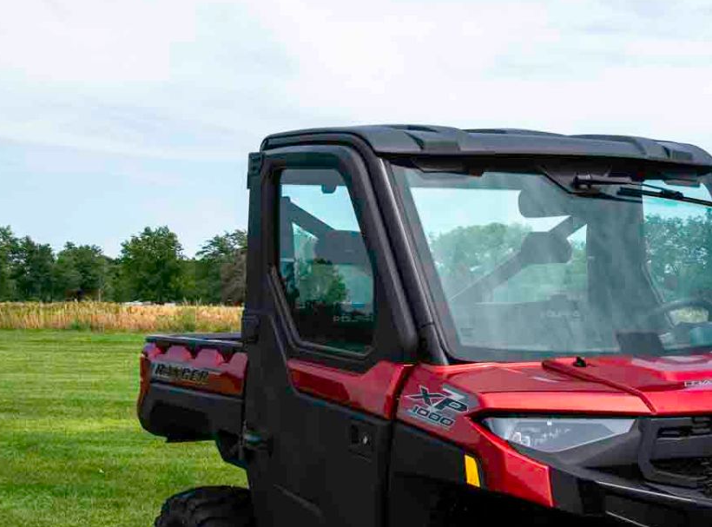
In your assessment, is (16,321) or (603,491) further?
(16,321)

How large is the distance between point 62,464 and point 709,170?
10.8 m

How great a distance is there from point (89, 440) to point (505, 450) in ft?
44.2

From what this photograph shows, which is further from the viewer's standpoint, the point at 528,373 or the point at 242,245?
the point at 242,245

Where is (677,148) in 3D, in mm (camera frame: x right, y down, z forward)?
(1349, -483, 6003)

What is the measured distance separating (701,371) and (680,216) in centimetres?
103

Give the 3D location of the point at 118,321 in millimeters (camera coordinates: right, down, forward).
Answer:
(-8050, 2004, 50552)

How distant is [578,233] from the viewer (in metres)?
5.70

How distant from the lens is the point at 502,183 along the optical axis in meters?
5.67

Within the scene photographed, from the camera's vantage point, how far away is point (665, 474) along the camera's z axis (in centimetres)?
482

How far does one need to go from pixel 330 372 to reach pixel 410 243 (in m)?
0.72

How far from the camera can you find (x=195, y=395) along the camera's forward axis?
7135 mm

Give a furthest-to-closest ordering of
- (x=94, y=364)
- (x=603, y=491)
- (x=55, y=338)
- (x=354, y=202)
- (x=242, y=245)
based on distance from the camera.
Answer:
(x=55, y=338) > (x=94, y=364) > (x=242, y=245) > (x=354, y=202) > (x=603, y=491)

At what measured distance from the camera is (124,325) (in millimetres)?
50559

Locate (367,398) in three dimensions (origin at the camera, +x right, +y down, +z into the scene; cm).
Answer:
(5, 52, 552)

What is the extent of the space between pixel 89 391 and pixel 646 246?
20271 mm

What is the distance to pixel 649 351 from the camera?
5.43 metres

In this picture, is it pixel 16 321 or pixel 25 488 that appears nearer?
pixel 25 488

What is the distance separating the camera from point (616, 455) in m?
4.80

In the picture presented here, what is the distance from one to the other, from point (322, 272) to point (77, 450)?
11305 millimetres

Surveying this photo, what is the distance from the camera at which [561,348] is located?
5.41m

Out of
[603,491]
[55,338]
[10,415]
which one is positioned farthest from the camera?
[55,338]

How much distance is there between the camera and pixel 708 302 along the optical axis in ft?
19.0
